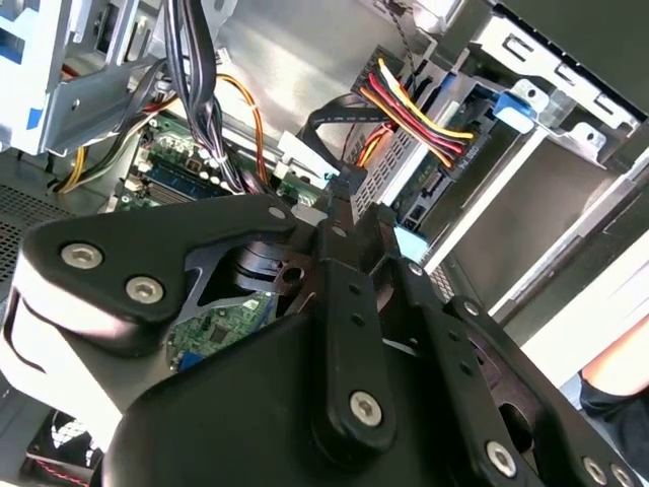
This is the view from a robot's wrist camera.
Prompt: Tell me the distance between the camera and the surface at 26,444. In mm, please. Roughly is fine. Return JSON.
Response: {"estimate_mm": 282}

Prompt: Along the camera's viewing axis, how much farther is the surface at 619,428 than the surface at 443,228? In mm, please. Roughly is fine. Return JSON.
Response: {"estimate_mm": 368}

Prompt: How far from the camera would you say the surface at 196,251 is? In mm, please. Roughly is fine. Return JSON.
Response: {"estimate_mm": 85}

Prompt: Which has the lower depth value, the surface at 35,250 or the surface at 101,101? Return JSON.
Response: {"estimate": "surface at 35,250"}

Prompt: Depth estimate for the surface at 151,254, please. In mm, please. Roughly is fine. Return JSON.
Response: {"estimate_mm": 77}

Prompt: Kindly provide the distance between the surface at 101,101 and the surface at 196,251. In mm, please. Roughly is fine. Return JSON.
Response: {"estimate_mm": 170}

